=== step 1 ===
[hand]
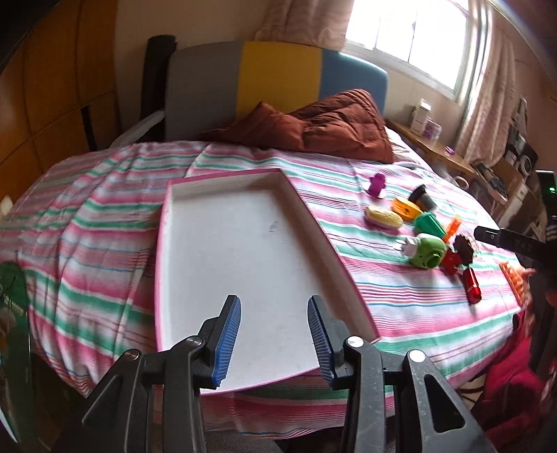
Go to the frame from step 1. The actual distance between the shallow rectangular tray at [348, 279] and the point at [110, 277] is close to 0.279m.
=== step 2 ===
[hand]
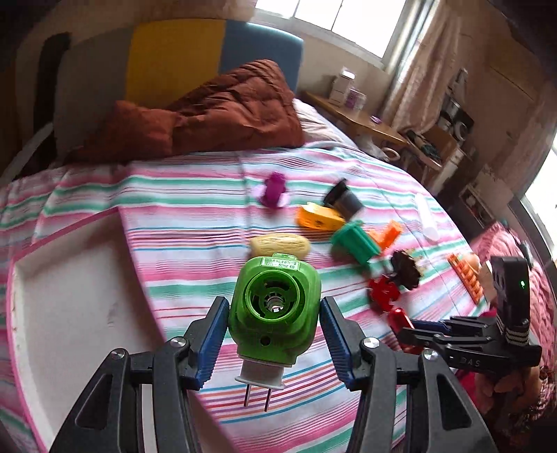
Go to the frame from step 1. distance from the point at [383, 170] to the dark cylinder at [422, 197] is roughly 0.147m
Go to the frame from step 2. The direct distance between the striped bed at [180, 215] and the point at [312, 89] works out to 1.271m.
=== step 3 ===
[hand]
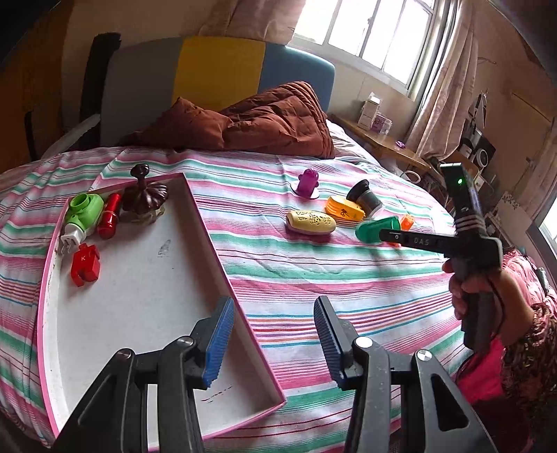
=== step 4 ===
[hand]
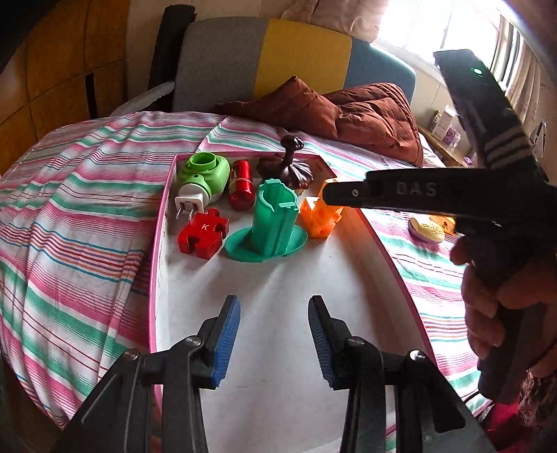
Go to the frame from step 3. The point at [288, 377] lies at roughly 0.151m from the camera.
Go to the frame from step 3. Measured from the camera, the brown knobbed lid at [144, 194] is 0.212m away.
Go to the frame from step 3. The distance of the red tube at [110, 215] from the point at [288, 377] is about 0.250m.
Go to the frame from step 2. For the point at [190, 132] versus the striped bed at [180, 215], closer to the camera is the striped bed at [180, 215].
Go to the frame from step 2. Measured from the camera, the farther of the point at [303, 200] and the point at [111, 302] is the point at [303, 200].
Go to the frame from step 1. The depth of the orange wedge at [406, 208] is 0.361m.
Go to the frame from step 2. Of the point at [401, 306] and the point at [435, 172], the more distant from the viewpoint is the point at [435, 172].
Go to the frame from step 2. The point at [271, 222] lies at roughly 0.293m from the camera.
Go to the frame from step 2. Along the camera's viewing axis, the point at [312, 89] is 1.060m out.
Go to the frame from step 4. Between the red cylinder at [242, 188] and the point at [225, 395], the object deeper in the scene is the red cylinder at [242, 188].
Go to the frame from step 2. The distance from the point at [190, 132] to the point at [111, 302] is 0.298m.
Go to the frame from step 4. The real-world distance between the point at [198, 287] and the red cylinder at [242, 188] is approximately 0.101m.
